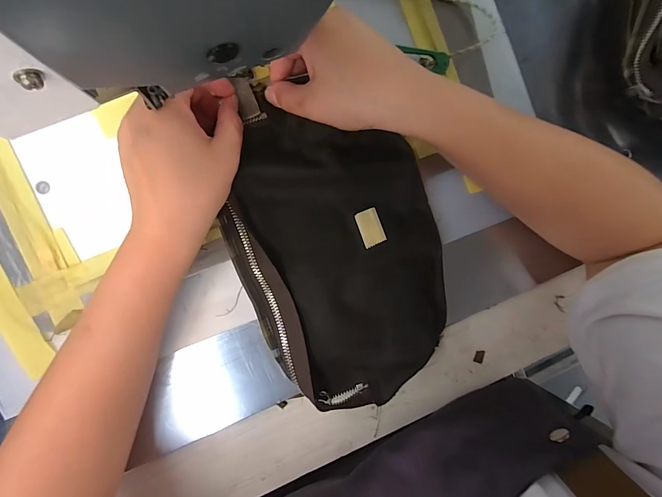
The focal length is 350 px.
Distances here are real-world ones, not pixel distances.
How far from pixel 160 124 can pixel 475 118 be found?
19.5cm

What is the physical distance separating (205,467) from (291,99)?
0.296m

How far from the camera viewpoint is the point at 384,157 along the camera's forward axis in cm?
27.2

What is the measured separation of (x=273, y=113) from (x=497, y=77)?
19.3cm

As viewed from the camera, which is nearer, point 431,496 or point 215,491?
point 431,496

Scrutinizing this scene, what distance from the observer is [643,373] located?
21.5cm

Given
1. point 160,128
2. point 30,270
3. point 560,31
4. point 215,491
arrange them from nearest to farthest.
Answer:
1. point 160,128
2. point 30,270
3. point 215,491
4. point 560,31

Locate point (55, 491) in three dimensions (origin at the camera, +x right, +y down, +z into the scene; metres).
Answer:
(-0.158, 0.139, 0.202)

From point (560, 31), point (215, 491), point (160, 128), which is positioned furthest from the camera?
point (560, 31)

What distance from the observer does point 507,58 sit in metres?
0.302

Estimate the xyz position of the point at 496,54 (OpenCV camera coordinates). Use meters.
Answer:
(0.141, -0.165, 0.300)

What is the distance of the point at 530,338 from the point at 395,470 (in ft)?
0.583

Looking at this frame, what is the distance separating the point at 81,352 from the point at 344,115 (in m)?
0.221

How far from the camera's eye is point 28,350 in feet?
0.852

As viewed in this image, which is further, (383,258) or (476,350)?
(476,350)

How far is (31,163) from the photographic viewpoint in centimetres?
26.3

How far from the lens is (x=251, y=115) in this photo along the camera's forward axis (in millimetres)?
274

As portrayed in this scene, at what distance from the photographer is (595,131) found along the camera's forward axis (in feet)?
1.160

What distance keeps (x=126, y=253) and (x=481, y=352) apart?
29.7 cm

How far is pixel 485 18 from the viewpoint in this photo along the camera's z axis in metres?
0.288

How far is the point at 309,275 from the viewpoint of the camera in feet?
0.927

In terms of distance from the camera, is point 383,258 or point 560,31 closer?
point 383,258

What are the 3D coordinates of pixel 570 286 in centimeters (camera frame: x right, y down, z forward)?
(22.1, 3.5, 32.4)
